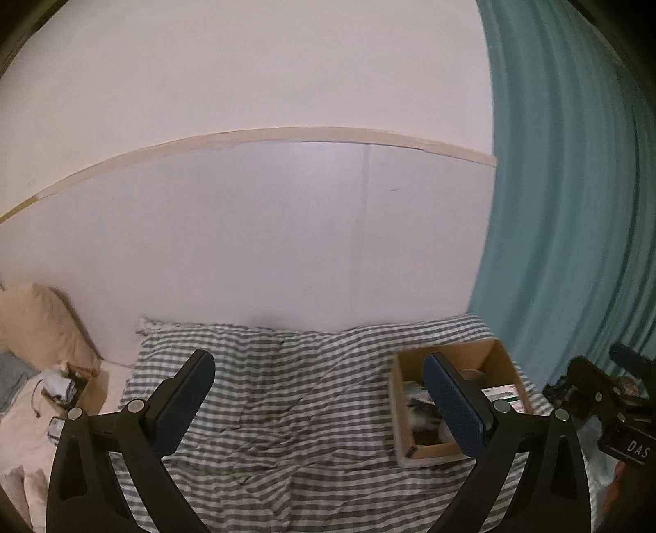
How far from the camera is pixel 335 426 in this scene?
1.253 feet

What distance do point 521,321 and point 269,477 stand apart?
971 millimetres

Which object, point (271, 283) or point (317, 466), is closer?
point (317, 466)

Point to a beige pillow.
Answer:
(37, 324)

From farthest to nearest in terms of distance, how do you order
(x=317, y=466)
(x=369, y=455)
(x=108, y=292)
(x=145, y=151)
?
1. (x=108, y=292)
2. (x=145, y=151)
3. (x=369, y=455)
4. (x=317, y=466)

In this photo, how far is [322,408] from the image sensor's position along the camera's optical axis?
416 mm

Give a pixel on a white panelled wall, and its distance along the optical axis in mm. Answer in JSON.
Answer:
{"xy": [246, 246], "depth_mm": 494}

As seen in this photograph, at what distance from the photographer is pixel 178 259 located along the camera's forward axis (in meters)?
0.49

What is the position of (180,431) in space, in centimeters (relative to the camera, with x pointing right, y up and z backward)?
(-5.0, -5.5, -6.9)

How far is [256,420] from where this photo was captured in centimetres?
40.0

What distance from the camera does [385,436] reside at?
0.35m

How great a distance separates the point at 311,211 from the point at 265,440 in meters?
0.42

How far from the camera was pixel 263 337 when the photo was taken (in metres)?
0.52

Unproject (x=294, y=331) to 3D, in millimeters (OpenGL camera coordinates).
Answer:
(-58, -122, -578)

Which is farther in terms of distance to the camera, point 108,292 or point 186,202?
point 108,292

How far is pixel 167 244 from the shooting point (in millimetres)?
475

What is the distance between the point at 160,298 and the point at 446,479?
68.8 cm

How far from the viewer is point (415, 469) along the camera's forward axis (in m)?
0.27

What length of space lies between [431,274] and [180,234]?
56.5cm
